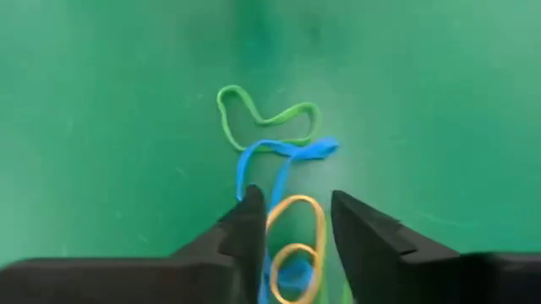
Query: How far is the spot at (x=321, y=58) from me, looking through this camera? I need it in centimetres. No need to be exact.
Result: Approx. 18 centimetres.
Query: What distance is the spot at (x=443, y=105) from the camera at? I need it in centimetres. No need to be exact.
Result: Approx. 18 centimetres.
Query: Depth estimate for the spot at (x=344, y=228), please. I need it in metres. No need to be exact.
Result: Approx. 0.09 metres.
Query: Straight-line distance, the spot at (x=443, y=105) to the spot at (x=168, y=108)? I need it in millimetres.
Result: Approx. 179 millimetres.
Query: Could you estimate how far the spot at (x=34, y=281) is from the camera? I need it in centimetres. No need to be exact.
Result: Approx. 3 centimetres.
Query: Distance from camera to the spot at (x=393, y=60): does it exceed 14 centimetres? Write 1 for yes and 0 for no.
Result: 1
